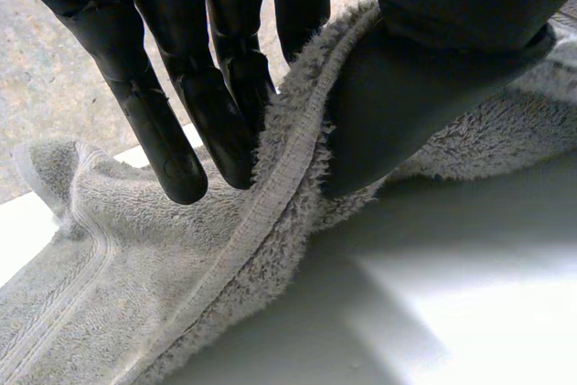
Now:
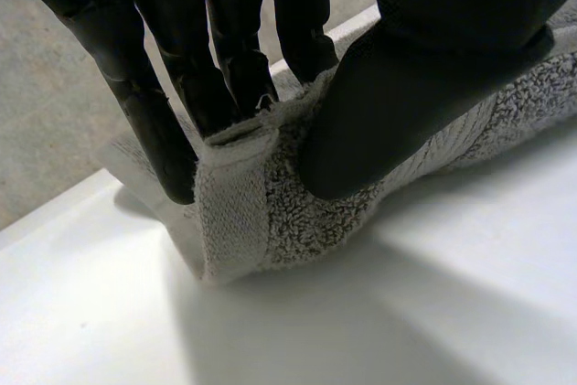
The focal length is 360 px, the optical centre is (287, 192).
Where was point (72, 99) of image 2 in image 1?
[37, 115]
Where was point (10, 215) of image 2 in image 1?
out of view
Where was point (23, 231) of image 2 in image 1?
out of view
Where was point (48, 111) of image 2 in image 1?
[13, 123]
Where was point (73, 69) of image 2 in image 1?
[42, 89]
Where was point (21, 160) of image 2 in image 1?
out of view
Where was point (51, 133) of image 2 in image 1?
[13, 143]
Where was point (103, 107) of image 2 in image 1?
[66, 126]
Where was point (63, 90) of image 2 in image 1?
[29, 106]
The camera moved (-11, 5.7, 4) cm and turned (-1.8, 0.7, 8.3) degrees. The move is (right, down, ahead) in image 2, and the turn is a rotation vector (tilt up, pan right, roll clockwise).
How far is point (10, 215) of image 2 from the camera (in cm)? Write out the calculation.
Same point in image 1: out of view, so can't triangulate
Estimated depth ≈ 54.0 cm
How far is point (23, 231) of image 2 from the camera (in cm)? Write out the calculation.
Same point in image 1: out of view, so can't triangulate
Estimated depth ≈ 46.1 cm
